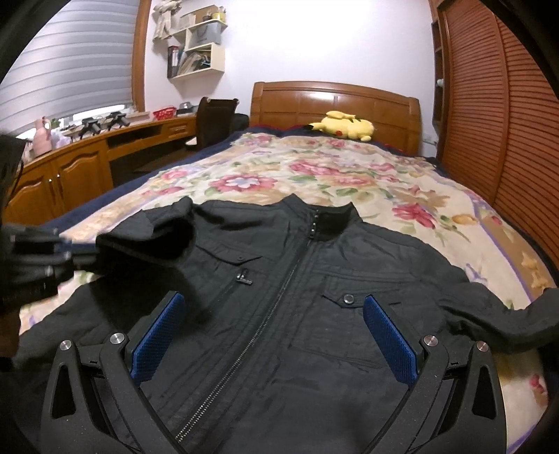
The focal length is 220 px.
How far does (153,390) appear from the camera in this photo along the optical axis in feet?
0.426

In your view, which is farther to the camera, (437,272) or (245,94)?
(245,94)

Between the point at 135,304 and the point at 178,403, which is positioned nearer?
the point at 178,403

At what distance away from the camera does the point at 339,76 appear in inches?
55.92

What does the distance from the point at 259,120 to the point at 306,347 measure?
6.123 feet

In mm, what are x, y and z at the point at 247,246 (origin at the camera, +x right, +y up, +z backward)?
(-43, -26, -358)

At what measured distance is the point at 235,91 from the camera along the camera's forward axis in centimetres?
173.8

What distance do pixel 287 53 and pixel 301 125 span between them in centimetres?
79.3

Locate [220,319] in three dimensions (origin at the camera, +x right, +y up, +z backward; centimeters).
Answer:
(-6.2, -10.4, -23.2)

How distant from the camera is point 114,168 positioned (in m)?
1.055

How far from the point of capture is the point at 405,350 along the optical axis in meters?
0.062

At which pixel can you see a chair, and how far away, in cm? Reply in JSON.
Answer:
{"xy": [217, 118], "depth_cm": 127.1}

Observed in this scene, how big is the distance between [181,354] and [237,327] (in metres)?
0.073

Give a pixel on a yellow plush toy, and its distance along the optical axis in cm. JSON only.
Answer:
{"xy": [344, 126], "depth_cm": 135.5}

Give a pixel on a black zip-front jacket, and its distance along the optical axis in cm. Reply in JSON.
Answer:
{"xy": [300, 290], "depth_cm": 28.2}

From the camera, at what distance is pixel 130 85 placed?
4.107ft

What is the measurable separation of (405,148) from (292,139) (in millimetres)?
955

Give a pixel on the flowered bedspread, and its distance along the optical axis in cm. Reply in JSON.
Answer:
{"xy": [314, 174], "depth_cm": 79.4}

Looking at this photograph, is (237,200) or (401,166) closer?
(237,200)

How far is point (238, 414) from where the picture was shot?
0.424ft

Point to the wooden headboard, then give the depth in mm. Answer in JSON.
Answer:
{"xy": [335, 101], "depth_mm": 1480}

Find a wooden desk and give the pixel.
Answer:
[87,163]

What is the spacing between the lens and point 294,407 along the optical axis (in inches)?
5.43
